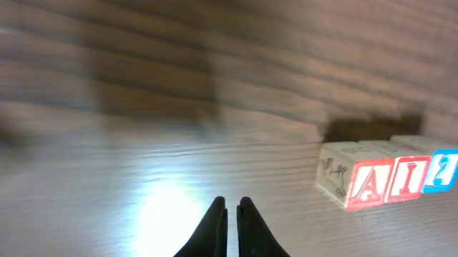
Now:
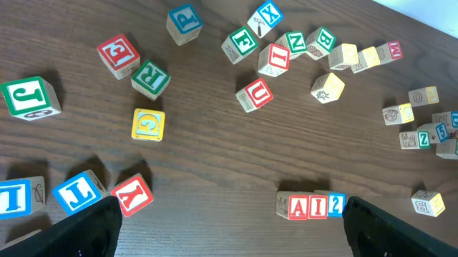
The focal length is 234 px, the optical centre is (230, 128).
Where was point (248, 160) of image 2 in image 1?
[263, 79]
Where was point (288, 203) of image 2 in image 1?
[351, 177]
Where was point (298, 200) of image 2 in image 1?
[373, 169]
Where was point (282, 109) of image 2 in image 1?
out of view
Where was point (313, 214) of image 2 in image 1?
[395, 193]
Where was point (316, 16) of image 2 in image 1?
out of view
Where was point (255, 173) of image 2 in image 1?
[279, 110]
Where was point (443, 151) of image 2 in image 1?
out of view
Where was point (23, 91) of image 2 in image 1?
out of view
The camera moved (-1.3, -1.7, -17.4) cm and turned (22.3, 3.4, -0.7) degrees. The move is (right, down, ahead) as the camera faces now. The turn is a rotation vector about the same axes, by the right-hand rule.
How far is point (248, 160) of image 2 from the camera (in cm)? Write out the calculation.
Match in image 1: (263, 79)
Lens distortion: small
With the camera's turn undone = (263, 79) rotated by (-22.3, -3.4, 0.7) degrees = (249, 172)
Shift in y = 172 - 160 = 12 px
Pixels from centre = 172 - 128 = 44 px
Depth = (focal length * move down - pixels from centre * move ahead) / shift = (234 * (-1.7) - 44 * (-17.4)) / 12 = (-397.8 - (-765.6)) / 12 = 367.8 / 12 = 30.7 cm
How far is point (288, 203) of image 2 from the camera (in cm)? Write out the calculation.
Match in image 1: (351, 177)
Lens distortion: small
With the camera's turn undone = (351, 177) rotated by (-22.3, -3.4, 0.7) degrees = (352, 285)
Shift in y = 285 - 203 = 82 px
Pixels from centre = 285 - 128 = 157 px
Depth = (focal length * move down - pixels from centre * move ahead) / shift = (234 * (-1.7) - 157 * (-17.4)) / 82 = (-397.8 - (-2731.8)) / 82 = 2334 / 82 = 28.5 cm
